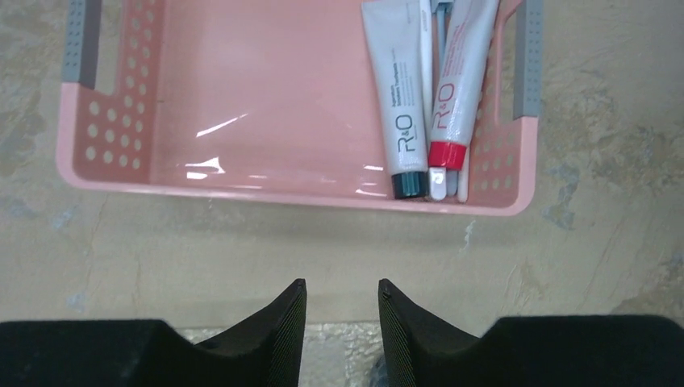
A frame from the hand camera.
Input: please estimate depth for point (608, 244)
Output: The camera is 30.5 cm from point (608, 244).
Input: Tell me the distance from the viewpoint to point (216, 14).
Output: Point (216, 14) sits about 29.7 cm away.
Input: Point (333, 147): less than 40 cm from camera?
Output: Yes
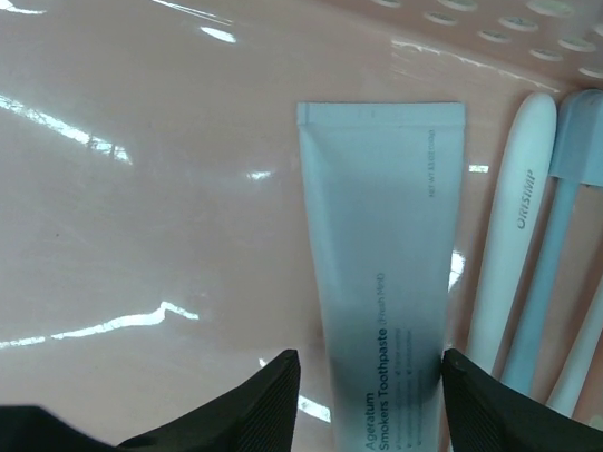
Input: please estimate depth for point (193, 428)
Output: The camera is 8.3 cm from point (193, 428).
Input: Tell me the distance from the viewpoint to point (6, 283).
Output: Point (6, 283) sits about 16.3 cm away.
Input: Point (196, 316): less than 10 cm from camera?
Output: No
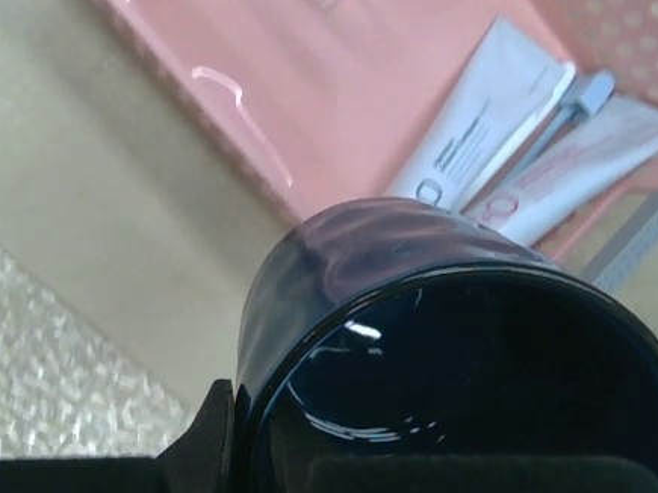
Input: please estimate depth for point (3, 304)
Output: The camera is 30.4 cm from point (3, 304).
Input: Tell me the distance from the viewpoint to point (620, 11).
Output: Point (620, 11) sits about 34.3 cm away.
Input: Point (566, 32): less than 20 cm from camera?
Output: No
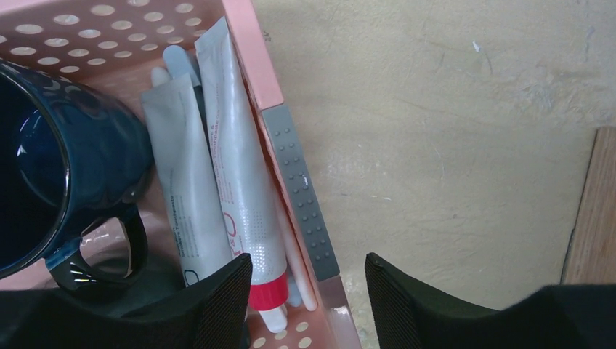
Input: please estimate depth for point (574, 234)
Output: The camera is 24.6 cm from point (574, 234).
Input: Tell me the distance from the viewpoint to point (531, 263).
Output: Point (531, 263) sits about 24.8 cm away.
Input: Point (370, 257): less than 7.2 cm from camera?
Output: No
